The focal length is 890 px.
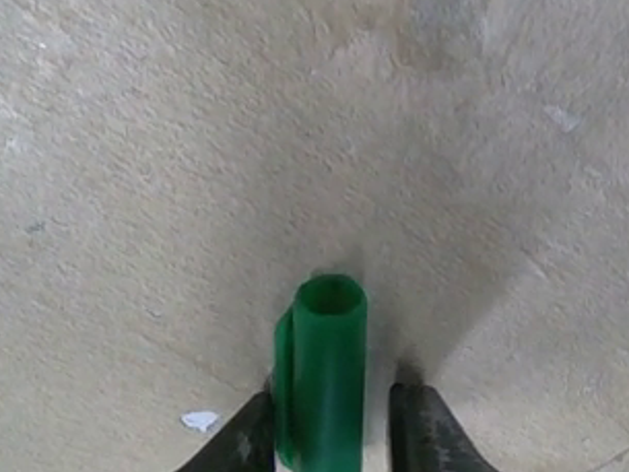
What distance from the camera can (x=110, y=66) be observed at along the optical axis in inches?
4.48

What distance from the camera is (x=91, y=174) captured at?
0.404ft

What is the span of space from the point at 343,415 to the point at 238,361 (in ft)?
0.062

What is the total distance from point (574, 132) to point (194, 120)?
51 mm

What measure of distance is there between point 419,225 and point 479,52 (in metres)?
0.028

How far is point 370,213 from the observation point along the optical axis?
5.00 inches

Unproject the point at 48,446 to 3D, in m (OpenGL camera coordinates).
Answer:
(-0.045, -0.036, -0.155)

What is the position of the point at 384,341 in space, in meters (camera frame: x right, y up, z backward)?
(0.012, -0.017, -0.142)

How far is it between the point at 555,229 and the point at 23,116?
75 millimetres

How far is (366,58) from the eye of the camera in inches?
4.45

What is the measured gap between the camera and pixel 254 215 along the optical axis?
127 mm

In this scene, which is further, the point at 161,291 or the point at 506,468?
the point at 506,468

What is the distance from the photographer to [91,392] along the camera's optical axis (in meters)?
0.148

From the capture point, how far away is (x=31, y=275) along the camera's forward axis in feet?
0.436

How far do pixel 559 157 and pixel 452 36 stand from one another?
2.4cm

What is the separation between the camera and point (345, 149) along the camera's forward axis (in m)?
0.121

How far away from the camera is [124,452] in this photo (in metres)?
0.156

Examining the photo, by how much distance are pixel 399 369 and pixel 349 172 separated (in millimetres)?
39

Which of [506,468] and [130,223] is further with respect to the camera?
[506,468]

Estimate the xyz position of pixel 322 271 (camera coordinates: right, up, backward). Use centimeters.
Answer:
(0.2, -0.5, -13.3)
